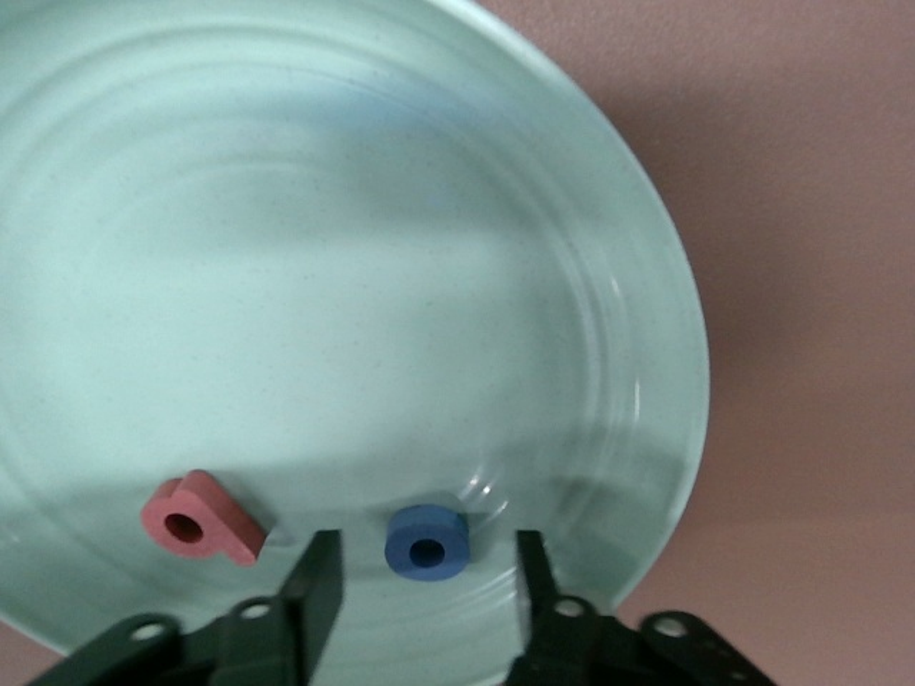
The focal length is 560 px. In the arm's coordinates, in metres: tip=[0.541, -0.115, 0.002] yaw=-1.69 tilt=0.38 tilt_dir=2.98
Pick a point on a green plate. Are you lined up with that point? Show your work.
Green plate: pixel (335, 256)
Where the gripper would land: (427, 558)
Error right in the image ≈ -0.017 m
Error up in the image ≈ 0.092 m
Image right, in the arm's axes = (cos(yaw), sin(yaw)) = (cos(-1.69), sin(-1.69)) = (-0.119, -0.993)
Image up, in the arm's axes = (-sin(yaw), cos(yaw)) = (0.993, -0.119)
Move = error right · image right + error up · image up = -0.017 · (-0.119, -0.993) + 0.092 · (0.993, -0.119) = (0.093, 0.006) m
Target = tip + move = (0.541, -0.115) + (0.093, 0.006) = (0.634, -0.109) m
Distance to move = √(0.093² + 0.006²) = 0.093 m
Lined up (within 0.02 m)? 0.093 ≥ 0.02, so no
